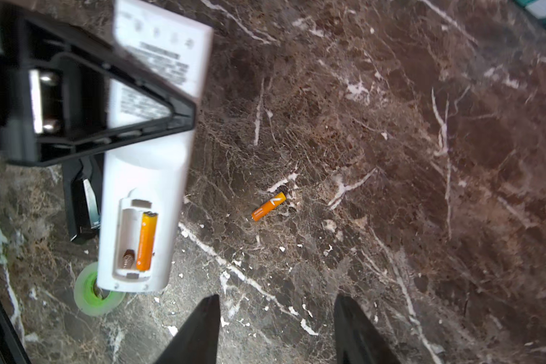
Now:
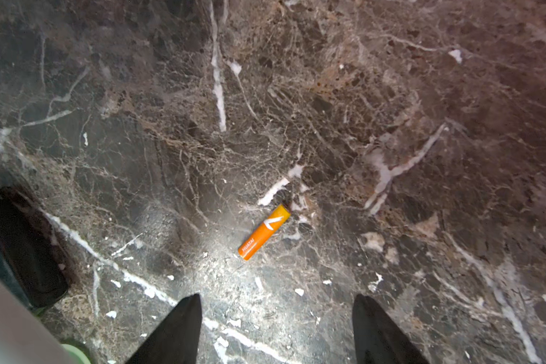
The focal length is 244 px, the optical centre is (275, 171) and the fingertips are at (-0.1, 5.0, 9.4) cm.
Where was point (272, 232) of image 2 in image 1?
[273, 207]
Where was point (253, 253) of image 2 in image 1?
[258, 219]
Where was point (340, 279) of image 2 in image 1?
[308, 245]
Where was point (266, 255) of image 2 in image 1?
[266, 222]
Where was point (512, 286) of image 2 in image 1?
[403, 265]
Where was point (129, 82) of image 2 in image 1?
[206, 106]
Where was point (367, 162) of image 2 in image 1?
[333, 179]
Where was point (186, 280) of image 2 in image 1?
[211, 229]
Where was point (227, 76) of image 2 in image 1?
[264, 117]
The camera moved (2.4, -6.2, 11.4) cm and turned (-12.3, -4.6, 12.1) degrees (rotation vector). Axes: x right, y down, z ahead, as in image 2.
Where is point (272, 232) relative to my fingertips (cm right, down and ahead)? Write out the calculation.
Match in image 1: (273, 207)
Lens distortion: small
Without the rotation = (273, 207) rotated by (12.3, 4.6, -12.1) degrees = (295, 152)
Parallax in y = 152 - 232 = -80 px
Pixels from centre = 152 - 171 = -19 px
Depth = (focal length * move down - pixels from centre * move ahead) / parallax = (244 * (-6.2) - (-19) * 11.4) / (-80) = (-1512.8 - (-216.6)) / (-80) = -1296.2 / (-80) = 16.2 cm
Right of the camera ~ -0.2 cm
Down from the camera ~ 3.8 cm
Offset = (right, down, depth) - fingertips = (-0.2, 3.8, 16.2) - (-0.1, 5.0, 9.4) = (-0.1, -1.2, 6.8) cm
Would closing now pinch that exact spot? no
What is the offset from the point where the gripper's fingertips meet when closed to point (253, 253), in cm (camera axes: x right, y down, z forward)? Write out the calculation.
Match in image 1: (258, 219)
Lens distortion: small
Without the rotation = (258, 219) rotated by (12.3, 4.6, -12.1) degrees = (282, 167)
Parallax in y = 167 - 253 = -86 px
Pixels from centre = 167 - 171 = -4 px
Depth = (focal length * move down - pixels from centre * move ahead) / parallax = (244 * (-6.2) - (-4) * 11.4) / (-86) = (-1512.8 - (-45.6)) / (-86) = -1467.2 / (-86) = 17.1 cm
Right of the camera ~ -1.5 cm
Down from the camera ~ 5.4 cm
Offset = (right, down, depth) - fingertips = (-1.5, 5.4, 17.1) - (-0.1, 5.0, 9.4) = (-1.4, 0.4, 7.7) cm
Would closing now pinch that exact spot? no
